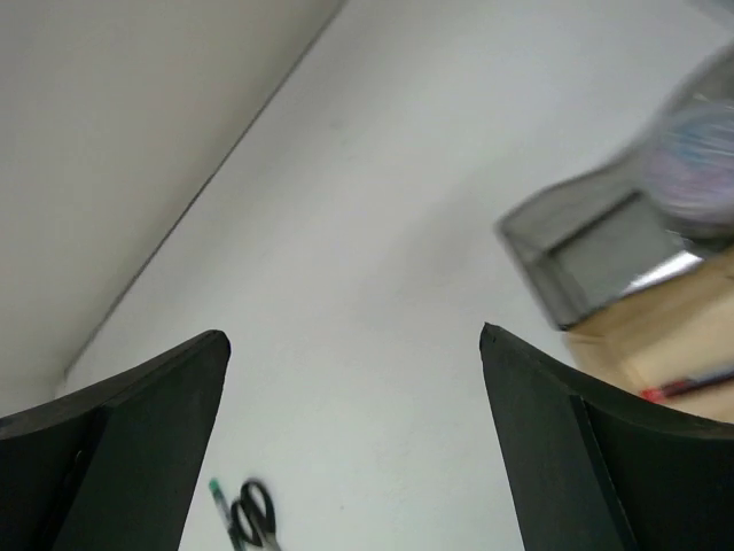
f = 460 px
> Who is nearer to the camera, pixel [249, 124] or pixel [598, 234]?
Pixel [598, 234]
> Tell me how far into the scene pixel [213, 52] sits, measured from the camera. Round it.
20 in
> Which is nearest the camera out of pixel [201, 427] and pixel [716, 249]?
Pixel [201, 427]
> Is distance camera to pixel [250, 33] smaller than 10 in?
No
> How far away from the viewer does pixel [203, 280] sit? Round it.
24 in
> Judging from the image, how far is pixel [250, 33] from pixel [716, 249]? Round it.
20 in
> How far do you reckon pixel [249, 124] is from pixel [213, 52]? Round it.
4 in
